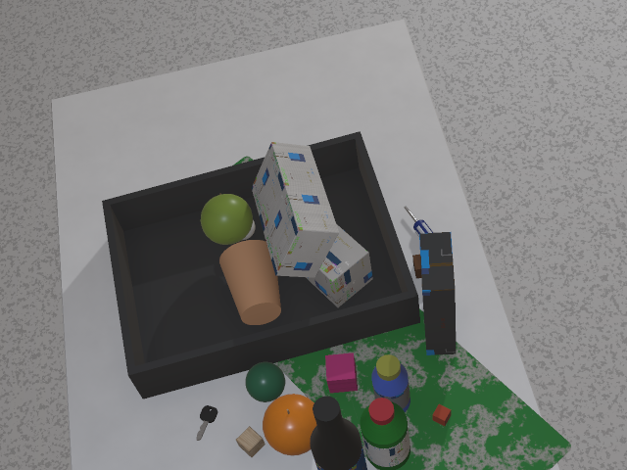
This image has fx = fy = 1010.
The distance from the camera to the key near x=207, y=419 is 137 centimetres.
Between the cube near x=341, y=372 and the spot at x=215, y=356, the distance is 17 centimetres.
Relative to the camera, the cube near x=341, y=372 sits at a depth of 135 centimetres.
The z-distance from the camera to the bottle near x=385, y=435 is 122 centimetres.
Of the spot at x=215, y=356 and the spot at x=17, y=429, the camera is farther from the spot at x=17, y=429.
The spot at x=201, y=366 lies at roughly 137 centimetres from the camera.
